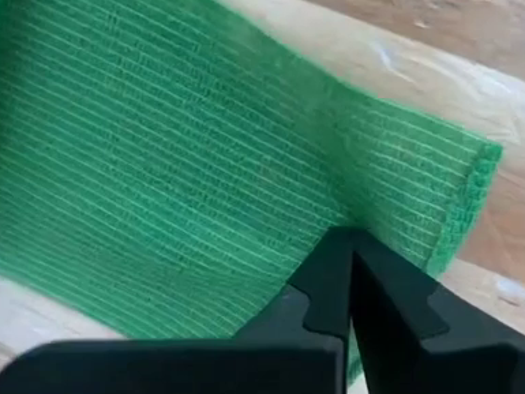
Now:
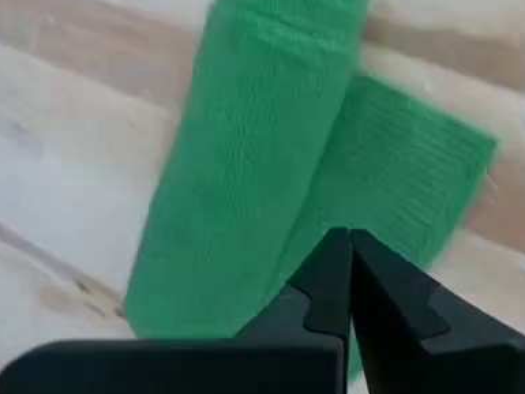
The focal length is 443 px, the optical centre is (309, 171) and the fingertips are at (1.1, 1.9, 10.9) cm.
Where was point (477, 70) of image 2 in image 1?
[454, 41]
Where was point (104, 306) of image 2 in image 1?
out of view
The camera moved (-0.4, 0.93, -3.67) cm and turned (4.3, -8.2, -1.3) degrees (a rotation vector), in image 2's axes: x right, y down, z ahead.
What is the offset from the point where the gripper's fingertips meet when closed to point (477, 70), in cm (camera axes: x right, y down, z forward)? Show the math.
Match in image 1: (454, 41)
Lens distortion: small
Corrected for the turn = (454, 41) rotated by (-4.3, 8.2, 1.3) degrees = (527, 74)
Shift in x = 527 - 477 = 50 px
Pixels from centre = 527 - 309 = 218 px
Depth = (focal length × move right - pixels from centre × move ahead) / shift = (443 × (-0.4) - 218 × (-3.67)) / 50 = (-177.2 - (-800.06)) / 50 = 622.86 / 50 = 12.5 cm
Right of the camera = (x - centre x) × depth / focal length = (477 - 309) × 12.5 / 443 = 4.7 cm
Down from the camera = (y - centre y) × depth / focal length = (70 - 171) × 12.5 / 443 = -2.8 cm
From the fingertips = (right, down, depth) - fingertips = (4.7, -2.8, 12.5) - (1.1, 1.9, 10.9) = (3.6, -4.7, 1.6) cm
Between the fingers? no
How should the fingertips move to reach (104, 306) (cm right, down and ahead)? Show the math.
Match in image 1: out of view, so can't triangulate
Estimated depth ≈ 18.9 cm
Right of the camera = (x - centre x) × depth / focal length = (104 - 309) × 18.9 / 443 = -8.7 cm
Down from the camera = (y - centre y) × depth / focal length = (306 - 171) × 18.9 / 443 = 5.8 cm
From the fingertips = (right, down, depth) - fingertips = (-8.7, 5.8, 18.9) - (1.1, 1.9, 10.9) = (-9.8, 3.9, 8.0) cm
Between the fingers? no
